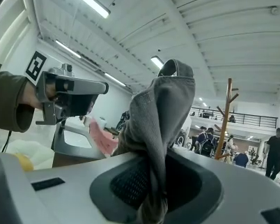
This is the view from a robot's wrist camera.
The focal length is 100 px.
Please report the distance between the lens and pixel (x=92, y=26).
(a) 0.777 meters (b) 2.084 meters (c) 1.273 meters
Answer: b
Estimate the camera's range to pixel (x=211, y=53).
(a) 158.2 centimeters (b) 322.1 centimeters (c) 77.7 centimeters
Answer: a
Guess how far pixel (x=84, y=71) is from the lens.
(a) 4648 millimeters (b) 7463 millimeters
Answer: a
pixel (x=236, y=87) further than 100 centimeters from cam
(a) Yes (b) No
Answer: a
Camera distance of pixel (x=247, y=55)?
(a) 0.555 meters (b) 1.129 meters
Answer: b
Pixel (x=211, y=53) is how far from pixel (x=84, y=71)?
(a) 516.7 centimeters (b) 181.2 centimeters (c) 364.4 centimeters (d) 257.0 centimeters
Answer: a
